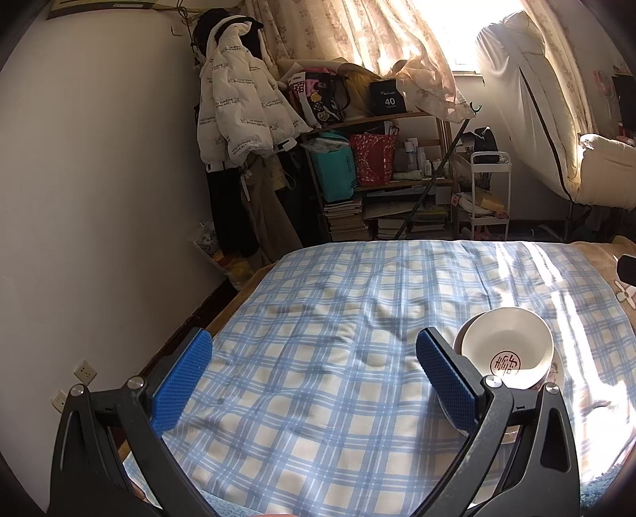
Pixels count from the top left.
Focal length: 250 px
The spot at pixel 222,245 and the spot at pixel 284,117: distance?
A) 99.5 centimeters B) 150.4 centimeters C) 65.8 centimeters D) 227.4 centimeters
C)
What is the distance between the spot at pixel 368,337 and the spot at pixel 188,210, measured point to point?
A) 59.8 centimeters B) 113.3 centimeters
B)
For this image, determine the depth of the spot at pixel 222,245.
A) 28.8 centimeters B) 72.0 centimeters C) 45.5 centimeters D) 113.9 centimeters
D)
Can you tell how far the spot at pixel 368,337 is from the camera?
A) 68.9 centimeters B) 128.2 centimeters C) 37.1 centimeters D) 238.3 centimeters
C)
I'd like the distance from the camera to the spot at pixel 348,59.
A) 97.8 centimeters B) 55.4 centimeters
A)
